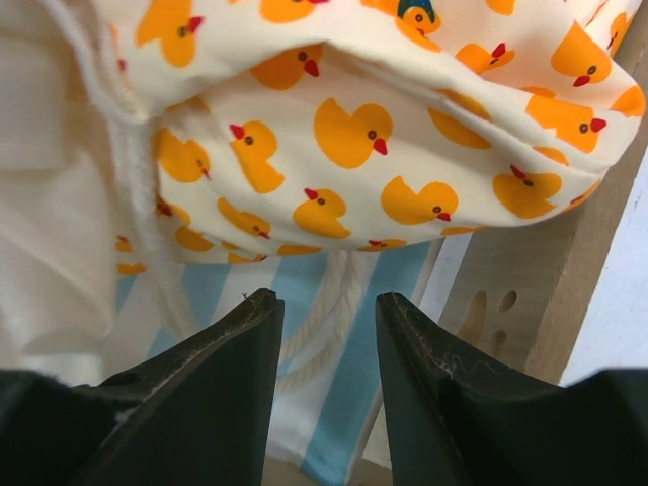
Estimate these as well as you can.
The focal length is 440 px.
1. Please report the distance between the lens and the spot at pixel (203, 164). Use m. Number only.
0.117
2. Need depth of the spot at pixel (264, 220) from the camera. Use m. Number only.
0.123
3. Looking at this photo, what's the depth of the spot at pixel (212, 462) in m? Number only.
0.068
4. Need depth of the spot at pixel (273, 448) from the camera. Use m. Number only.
0.179
